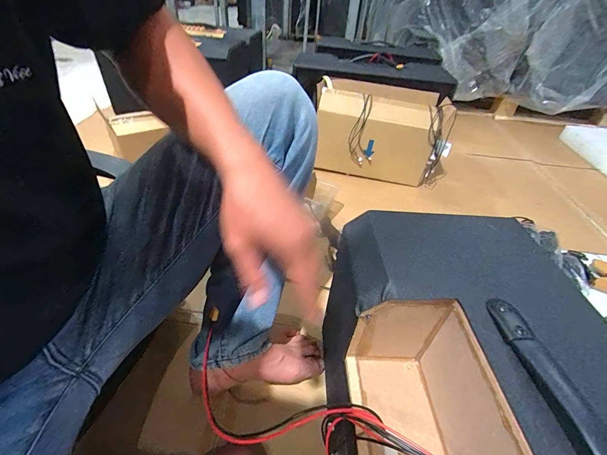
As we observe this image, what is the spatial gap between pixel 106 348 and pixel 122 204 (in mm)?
175

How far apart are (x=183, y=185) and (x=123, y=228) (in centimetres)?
9.1

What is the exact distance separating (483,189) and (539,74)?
33.62 inches

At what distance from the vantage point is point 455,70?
1666 millimetres

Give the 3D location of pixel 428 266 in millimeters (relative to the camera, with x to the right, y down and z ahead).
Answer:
(144, 45, 355)

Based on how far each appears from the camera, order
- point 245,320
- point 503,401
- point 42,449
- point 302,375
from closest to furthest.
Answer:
1. point 503,401
2. point 42,449
3. point 245,320
4. point 302,375

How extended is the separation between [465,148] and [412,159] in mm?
527

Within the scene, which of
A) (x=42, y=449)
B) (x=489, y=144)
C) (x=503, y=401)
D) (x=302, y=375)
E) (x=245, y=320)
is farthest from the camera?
(x=489, y=144)

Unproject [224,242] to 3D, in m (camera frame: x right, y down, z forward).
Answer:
(-0.073, 0.014, 0.278)

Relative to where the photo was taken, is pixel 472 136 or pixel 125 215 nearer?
pixel 125 215

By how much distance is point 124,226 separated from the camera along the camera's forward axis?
382 mm

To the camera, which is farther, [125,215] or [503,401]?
[125,215]

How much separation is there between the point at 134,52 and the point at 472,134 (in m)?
1.553

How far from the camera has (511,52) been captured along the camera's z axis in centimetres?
158.8

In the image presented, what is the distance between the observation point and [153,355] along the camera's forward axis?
0.548m

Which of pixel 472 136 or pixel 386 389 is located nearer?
pixel 386 389

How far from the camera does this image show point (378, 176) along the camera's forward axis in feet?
3.627

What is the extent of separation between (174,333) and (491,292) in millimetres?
530

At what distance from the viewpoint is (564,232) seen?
107.3 cm

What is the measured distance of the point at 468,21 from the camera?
1516 millimetres

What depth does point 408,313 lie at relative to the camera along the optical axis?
34.2cm

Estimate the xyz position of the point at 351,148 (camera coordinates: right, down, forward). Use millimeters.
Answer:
(166, -278, 1063)

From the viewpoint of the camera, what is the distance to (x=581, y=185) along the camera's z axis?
1256 millimetres
